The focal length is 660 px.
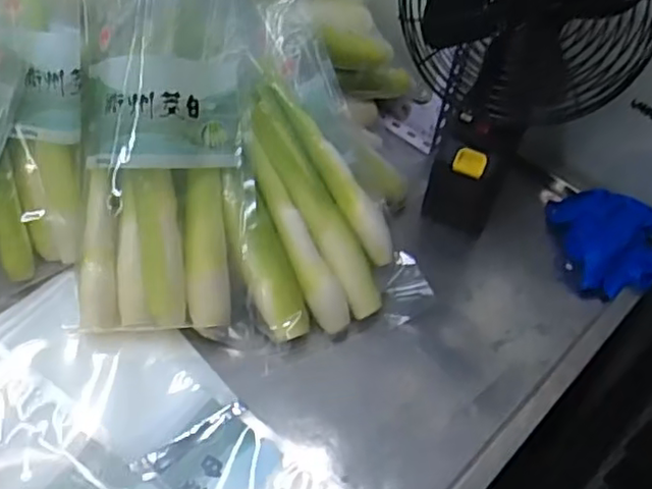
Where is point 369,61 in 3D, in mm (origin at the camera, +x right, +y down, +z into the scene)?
(51, -216, 785)

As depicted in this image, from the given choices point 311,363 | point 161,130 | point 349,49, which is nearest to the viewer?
point 161,130

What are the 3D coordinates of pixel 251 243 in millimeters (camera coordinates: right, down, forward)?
(-71, 0, 626)

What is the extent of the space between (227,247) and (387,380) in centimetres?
19.9

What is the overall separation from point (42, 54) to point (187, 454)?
36.6 cm

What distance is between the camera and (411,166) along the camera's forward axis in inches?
32.63

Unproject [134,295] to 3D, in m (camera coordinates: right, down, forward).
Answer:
(-0.179, 0.048, 0.616)

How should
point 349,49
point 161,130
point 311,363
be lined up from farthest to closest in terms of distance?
point 349,49, point 311,363, point 161,130

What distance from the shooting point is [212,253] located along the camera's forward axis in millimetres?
618

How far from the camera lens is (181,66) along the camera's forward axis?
596 mm

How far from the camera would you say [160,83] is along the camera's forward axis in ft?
1.904

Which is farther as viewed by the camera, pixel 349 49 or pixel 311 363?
pixel 349 49

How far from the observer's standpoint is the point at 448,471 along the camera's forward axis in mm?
567

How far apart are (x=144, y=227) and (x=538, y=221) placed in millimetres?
461

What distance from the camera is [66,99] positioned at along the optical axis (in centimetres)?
58.0

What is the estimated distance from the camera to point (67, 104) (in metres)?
0.586

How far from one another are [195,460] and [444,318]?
11.58 inches

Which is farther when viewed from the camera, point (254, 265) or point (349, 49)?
point (349, 49)

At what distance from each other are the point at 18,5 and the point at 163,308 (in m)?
0.288

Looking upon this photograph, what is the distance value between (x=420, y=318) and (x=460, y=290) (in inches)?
2.49

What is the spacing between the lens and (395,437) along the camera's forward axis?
1.955 feet

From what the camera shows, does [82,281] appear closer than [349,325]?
Yes

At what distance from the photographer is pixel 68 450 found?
0.518 metres
